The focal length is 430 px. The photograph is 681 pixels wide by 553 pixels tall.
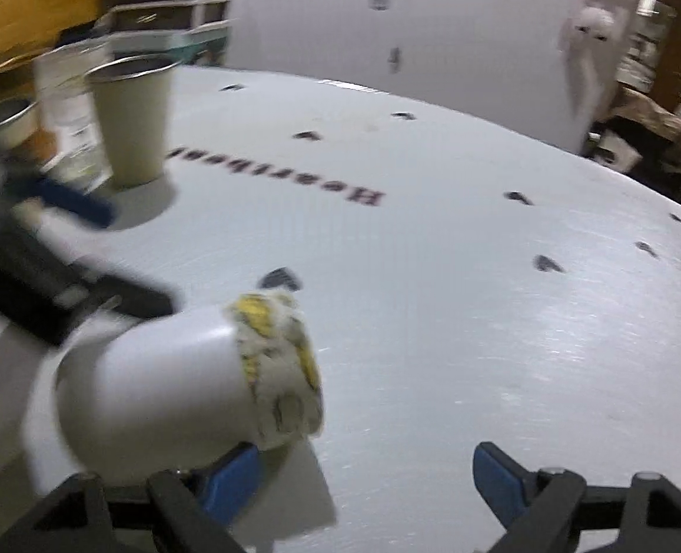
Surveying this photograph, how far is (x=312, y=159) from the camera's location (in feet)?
1.396

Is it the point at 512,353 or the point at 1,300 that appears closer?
the point at 1,300

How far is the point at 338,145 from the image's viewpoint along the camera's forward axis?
0.463 m

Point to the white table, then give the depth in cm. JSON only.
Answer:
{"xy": [479, 315], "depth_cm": 27.5}

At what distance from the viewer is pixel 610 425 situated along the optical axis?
0.214 metres

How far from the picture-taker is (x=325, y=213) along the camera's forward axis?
0.346 metres

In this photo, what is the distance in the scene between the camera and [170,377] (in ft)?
0.450

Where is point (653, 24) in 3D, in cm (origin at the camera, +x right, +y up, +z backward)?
(224.4, 202.4, -225.0)

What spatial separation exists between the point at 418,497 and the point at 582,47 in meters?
1.229

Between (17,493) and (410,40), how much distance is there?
129.3 centimetres

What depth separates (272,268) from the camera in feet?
0.942

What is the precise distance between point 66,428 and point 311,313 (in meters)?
0.158

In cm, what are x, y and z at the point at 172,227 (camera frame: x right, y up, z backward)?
(-12.6, 3.9, -31.3)

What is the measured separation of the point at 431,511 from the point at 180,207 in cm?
28.5

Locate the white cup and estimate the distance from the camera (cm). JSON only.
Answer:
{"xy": [167, 386], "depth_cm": 13.6}

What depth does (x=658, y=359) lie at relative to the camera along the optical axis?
0.265 meters

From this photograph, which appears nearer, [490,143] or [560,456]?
[560,456]

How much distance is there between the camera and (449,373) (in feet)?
0.769
